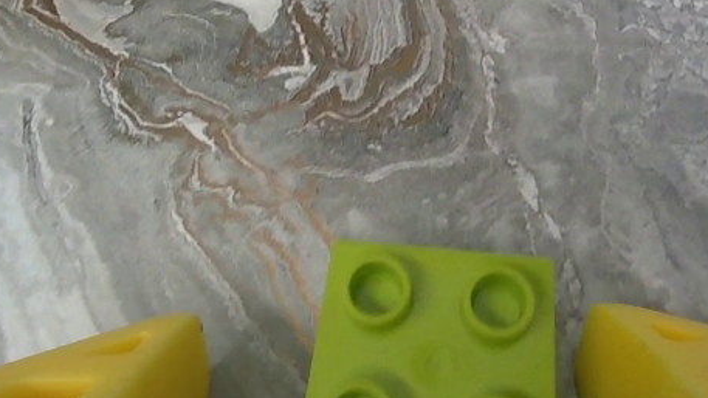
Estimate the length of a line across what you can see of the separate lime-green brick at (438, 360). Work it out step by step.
True size ≈ 3.2 cm
Edges: (313, 360), (553, 360)
Size in the image = 553 - 313 = 240 px
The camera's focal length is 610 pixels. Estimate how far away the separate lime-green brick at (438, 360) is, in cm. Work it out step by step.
Depth = focal length * true size / size in the image = 610 * 3.2 / 240 = 8.1 cm
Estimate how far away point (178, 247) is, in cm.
10.9
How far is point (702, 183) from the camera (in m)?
0.108
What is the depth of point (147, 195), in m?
0.115
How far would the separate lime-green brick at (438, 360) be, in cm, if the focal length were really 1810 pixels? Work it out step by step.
Depth = focal length * true size / size in the image = 1810 * 3.2 / 240 = 24.1 cm
